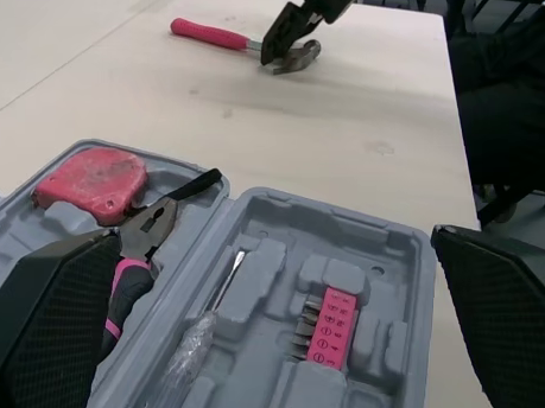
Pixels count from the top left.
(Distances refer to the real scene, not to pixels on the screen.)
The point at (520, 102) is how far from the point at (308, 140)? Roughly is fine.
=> 29 inches.
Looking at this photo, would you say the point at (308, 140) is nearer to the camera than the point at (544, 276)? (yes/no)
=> No.
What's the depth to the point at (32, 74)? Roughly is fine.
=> 18 inches.
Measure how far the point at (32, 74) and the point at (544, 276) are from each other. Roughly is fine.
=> 19 inches.
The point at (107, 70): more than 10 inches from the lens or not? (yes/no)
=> Yes.
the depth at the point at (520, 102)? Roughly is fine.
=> 37 inches.
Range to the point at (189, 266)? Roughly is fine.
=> 10 inches.
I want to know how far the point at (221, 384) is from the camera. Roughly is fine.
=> 8 inches.
